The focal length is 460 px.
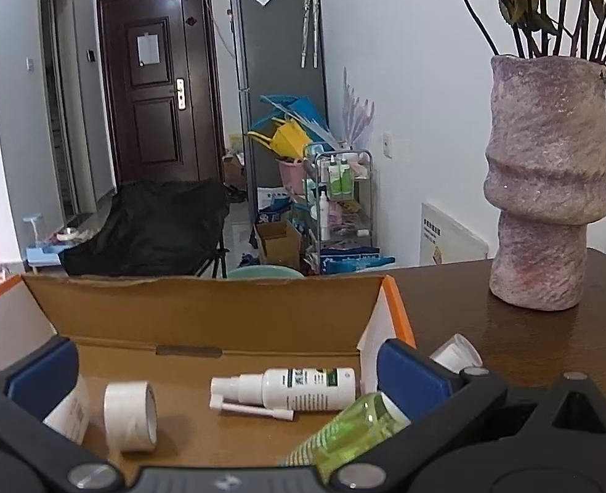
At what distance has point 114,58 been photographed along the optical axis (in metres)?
4.09

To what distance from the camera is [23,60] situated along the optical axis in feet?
8.16

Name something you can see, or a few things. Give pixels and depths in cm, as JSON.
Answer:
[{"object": "tape roll", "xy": [131, 415], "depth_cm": 24.1}, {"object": "green bottle", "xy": [345, 433], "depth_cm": 19.3}, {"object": "spray bottle", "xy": [302, 388], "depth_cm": 29.0}]

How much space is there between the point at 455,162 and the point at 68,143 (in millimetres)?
3350

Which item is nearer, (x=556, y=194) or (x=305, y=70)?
(x=556, y=194)

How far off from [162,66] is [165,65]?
2.8 cm

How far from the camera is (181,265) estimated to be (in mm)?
1509

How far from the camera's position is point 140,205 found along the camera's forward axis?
1.65 m

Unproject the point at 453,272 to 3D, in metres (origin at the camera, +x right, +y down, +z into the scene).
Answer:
(0.179, 0.030, 0.521)

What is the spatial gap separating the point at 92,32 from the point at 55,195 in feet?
6.36

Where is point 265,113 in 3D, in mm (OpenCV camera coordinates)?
(-225, -835, 2790)

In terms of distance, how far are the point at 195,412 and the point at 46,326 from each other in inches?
7.19

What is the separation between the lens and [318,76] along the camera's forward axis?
2.82 meters

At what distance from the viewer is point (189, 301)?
0.36 m

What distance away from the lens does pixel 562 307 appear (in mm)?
411

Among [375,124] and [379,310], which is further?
[375,124]

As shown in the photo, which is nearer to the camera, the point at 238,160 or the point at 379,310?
the point at 379,310

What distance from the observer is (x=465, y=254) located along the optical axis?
1.15 metres
